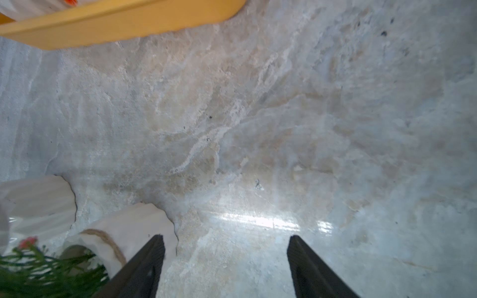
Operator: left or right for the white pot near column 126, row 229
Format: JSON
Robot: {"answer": "left"}
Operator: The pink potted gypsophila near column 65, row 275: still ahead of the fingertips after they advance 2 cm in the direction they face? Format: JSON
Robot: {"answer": true}
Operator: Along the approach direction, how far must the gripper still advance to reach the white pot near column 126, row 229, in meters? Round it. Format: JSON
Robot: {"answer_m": 0.07}
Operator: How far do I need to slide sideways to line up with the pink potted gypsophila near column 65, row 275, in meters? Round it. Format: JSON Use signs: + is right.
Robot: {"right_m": -0.16}
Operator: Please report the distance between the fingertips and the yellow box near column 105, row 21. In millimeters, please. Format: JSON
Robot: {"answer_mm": 233}
